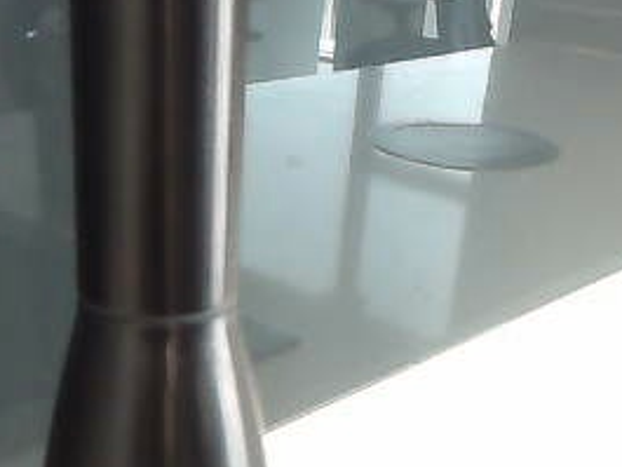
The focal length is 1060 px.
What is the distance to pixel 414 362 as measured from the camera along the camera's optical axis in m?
0.363

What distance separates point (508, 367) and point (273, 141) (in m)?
0.142

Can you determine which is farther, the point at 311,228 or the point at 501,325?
the point at 501,325

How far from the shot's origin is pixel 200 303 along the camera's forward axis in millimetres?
160

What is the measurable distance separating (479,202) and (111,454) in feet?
0.759

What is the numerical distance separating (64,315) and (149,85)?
11.2cm

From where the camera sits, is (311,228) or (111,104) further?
(311,228)

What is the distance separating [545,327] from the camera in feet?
1.328

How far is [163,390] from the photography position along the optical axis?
16.2 cm

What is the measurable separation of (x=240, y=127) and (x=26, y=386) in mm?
113

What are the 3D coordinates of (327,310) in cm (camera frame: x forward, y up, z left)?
(32.2, -2.3, -0.5)

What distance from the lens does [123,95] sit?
14.8 centimetres

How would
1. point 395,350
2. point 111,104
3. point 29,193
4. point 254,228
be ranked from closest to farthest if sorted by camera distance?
point 111,104, point 29,193, point 254,228, point 395,350

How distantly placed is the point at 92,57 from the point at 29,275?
9.9cm

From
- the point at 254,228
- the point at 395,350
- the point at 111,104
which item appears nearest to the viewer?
the point at 111,104

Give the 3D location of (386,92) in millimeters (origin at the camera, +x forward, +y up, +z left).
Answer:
(317, 40, -22)

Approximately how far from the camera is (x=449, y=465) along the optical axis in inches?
14.36

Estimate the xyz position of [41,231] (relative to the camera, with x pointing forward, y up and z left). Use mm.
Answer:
(235, 0, 59)

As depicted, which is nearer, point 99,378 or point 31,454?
point 99,378

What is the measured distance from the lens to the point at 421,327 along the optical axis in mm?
363

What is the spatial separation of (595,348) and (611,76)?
0.106 metres

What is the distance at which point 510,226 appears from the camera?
0.392 meters

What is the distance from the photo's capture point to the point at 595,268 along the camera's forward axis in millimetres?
456
